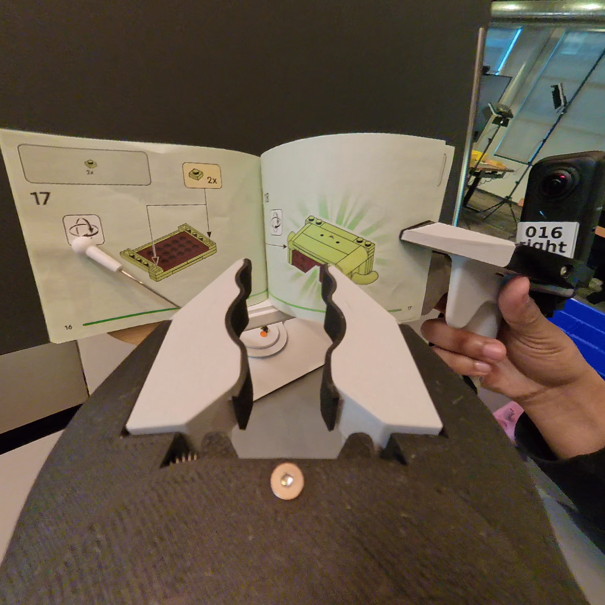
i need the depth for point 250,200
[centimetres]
Looks like 18.2 centimetres.
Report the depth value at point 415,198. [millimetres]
Looks like 151 millimetres.
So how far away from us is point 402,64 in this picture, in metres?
Its depth is about 0.236 metres.
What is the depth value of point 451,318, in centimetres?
It's about 17.7 centimetres away.
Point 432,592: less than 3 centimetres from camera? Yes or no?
No
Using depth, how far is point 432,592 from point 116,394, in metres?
It comes to 0.073 metres.
